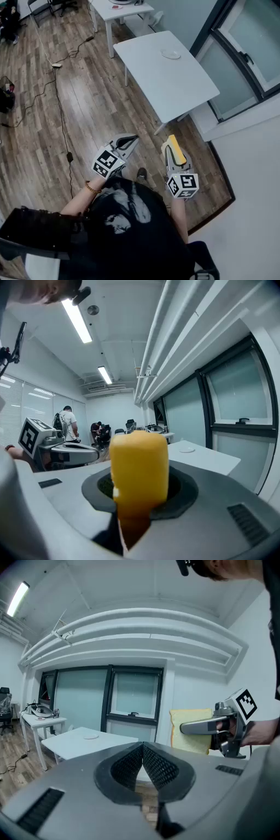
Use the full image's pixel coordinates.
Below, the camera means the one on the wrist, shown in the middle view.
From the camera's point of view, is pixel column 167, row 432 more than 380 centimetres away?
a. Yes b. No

b.

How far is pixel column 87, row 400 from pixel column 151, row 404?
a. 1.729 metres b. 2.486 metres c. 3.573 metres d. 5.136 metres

c.

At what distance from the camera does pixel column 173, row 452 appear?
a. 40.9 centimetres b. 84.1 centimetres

b.

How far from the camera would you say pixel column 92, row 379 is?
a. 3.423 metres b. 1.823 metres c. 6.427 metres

a.

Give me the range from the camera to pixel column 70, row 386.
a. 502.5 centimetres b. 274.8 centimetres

b.

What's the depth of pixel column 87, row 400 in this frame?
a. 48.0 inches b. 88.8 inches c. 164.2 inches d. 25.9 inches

c.

